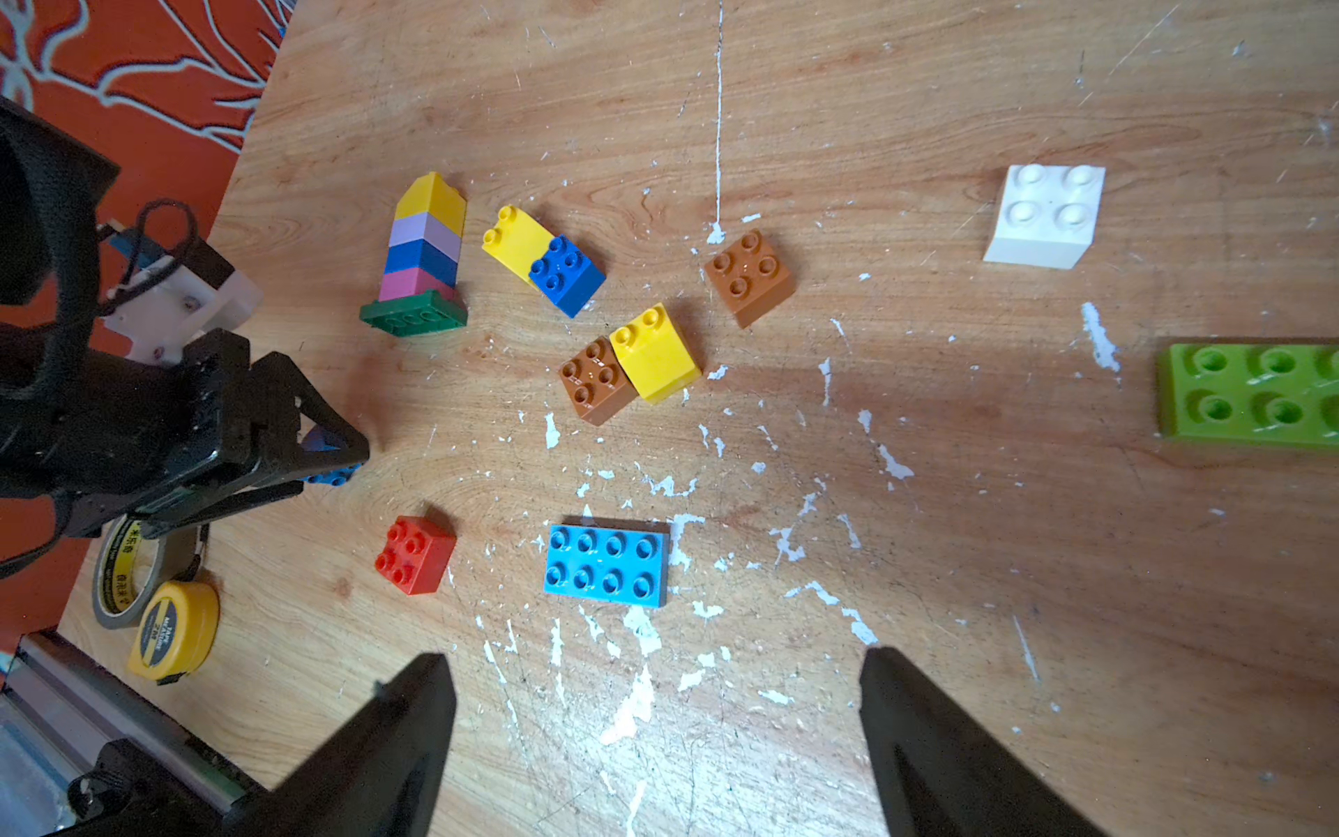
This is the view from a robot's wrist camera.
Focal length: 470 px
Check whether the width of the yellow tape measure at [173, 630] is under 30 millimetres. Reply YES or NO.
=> NO.
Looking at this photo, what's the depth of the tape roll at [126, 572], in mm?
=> 385 millimetres.
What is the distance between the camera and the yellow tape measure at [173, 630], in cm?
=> 32.5 centimetres.
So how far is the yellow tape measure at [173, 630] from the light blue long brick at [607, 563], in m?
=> 0.333 metres.
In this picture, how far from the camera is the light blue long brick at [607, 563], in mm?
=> 230 millimetres.
